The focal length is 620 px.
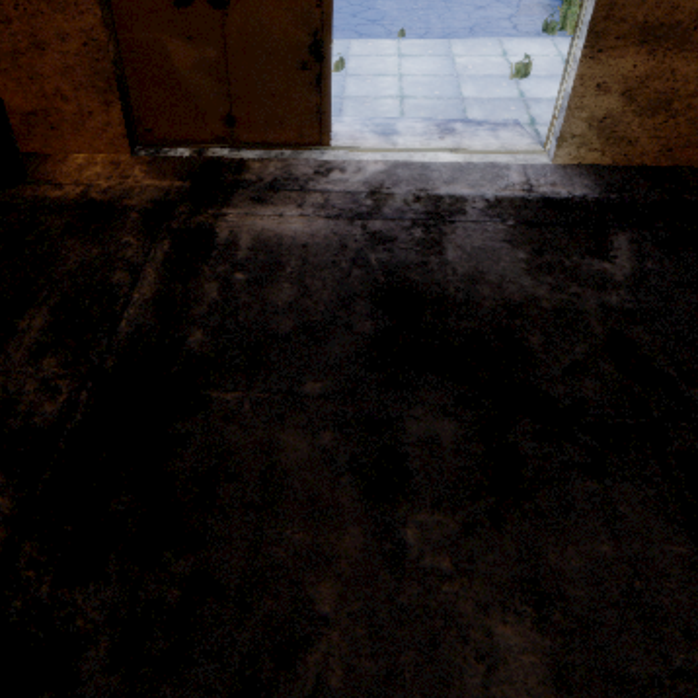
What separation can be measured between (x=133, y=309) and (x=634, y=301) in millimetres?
4818

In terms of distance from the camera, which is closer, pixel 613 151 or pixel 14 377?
pixel 14 377

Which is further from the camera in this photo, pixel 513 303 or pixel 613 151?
pixel 613 151

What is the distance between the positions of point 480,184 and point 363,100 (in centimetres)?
375

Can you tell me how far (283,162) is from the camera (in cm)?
808

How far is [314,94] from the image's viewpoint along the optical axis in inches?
309

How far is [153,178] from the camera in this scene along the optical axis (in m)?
7.73

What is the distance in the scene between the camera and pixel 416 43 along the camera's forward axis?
12435mm

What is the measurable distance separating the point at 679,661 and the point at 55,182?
25.7ft

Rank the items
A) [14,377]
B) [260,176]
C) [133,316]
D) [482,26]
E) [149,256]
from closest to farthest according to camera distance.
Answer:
[14,377]
[133,316]
[149,256]
[260,176]
[482,26]

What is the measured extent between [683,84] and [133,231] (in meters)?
6.51

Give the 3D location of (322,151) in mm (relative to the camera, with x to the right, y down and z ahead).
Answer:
(-391, -2734, 8326)

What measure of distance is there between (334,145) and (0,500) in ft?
20.3

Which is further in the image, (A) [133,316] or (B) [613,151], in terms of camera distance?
(B) [613,151]

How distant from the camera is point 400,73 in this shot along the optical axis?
11.3 meters

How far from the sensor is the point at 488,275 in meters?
6.50

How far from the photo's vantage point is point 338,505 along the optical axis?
15.0ft

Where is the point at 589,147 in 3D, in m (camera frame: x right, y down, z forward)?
(2.92, -2.55, 8.00)

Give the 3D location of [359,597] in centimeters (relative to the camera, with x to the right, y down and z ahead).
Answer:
(3, 155, 414)

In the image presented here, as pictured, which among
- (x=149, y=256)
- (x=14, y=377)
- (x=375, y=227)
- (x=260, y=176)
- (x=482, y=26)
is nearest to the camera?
(x=14, y=377)

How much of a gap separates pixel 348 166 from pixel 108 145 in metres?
3.33

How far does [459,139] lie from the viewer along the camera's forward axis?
8.88 m

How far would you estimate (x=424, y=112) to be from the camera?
10.1 m
